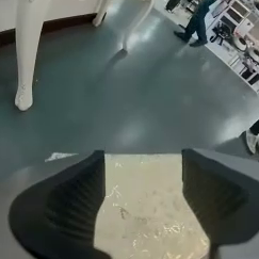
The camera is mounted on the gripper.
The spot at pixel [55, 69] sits 860 mm from the camera.
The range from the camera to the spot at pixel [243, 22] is 2048 mm.
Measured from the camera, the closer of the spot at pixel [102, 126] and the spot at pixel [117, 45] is the spot at pixel [102, 126].
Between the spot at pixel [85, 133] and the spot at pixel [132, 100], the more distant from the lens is the spot at pixel [132, 100].
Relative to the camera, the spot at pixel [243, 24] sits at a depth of 2079 mm.
